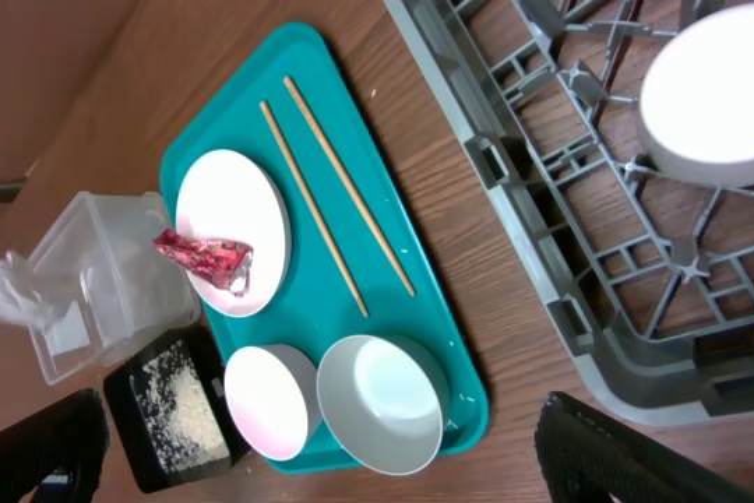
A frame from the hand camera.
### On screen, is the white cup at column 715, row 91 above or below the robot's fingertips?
Above.

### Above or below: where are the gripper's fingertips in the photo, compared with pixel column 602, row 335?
Below.

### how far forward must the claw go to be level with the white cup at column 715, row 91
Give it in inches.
4.2in.

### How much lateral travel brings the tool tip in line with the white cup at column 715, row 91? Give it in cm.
Right 14.8cm.

